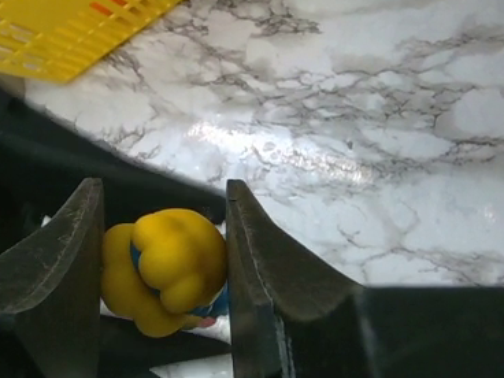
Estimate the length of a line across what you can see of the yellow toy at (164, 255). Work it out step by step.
True size ≈ 3.0 cm
Endpoints: (164, 211), (164, 336)
Apparent size = 336 − 211 = 125 px
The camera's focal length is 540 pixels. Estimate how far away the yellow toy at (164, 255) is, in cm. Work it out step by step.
Distance from the camera = focal length × true size ÷ apparent size = 540 × 3.0 ÷ 125 = 13.0 cm
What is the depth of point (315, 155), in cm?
51.7
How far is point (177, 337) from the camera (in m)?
0.151
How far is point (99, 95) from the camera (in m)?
0.633
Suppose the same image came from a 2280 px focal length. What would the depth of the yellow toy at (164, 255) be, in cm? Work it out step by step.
Distance from the camera = focal length × true size ÷ apparent size = 2280 × 3.0 ÷ 125 = 54.7 cm
